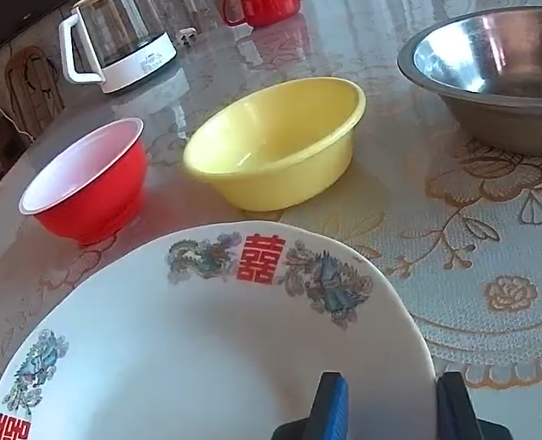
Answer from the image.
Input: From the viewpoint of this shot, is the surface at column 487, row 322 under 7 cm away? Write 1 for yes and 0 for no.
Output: 0
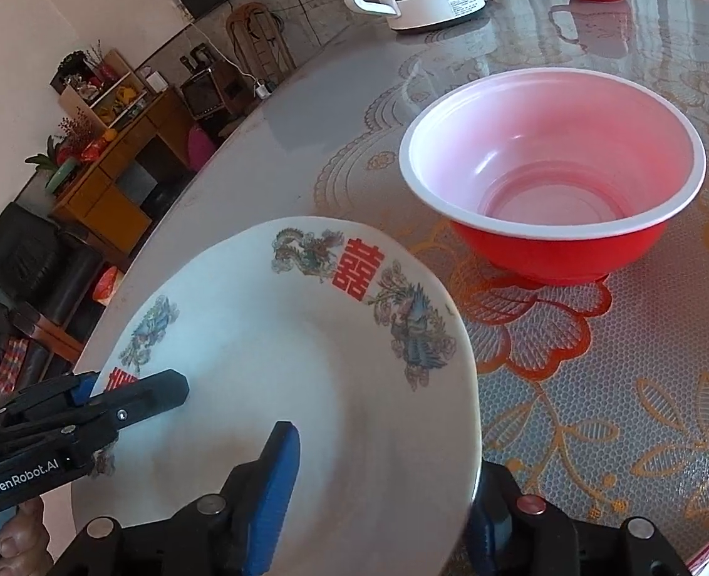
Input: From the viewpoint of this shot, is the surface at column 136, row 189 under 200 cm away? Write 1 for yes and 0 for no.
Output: 0
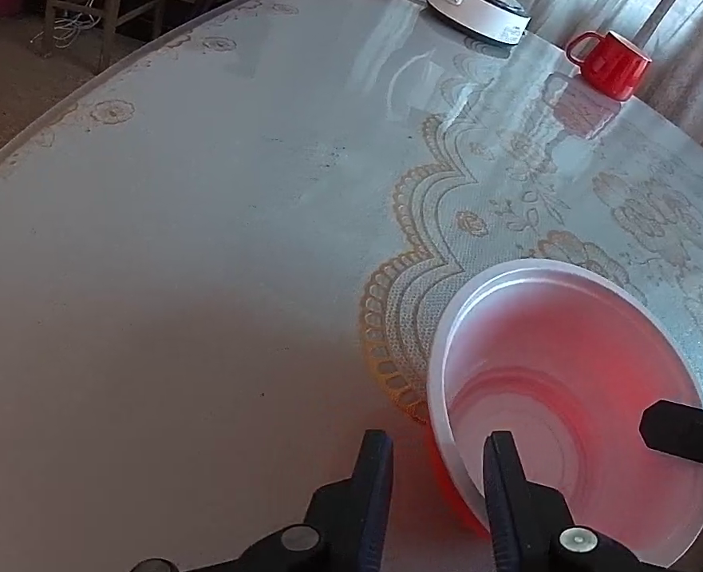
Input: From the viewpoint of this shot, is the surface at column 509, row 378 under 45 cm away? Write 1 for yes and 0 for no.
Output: 1
